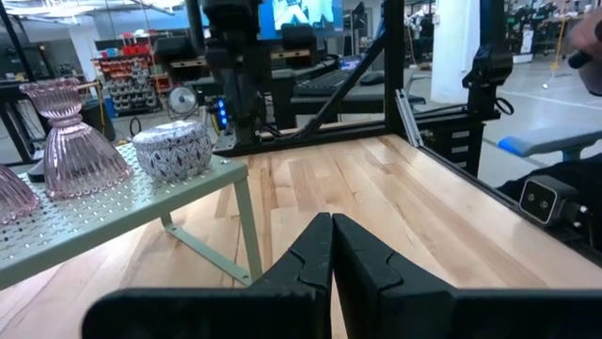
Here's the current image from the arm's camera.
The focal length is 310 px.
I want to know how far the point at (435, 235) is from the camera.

Close to 0.367 m.

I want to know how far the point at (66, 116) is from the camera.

Close to 0.251 m.

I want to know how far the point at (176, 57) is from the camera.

Close to 0.364 m.

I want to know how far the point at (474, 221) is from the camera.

Close to 0.385 m.

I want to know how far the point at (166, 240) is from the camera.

Close to 0.422 m.

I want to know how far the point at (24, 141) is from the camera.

Close to 3.580 m.

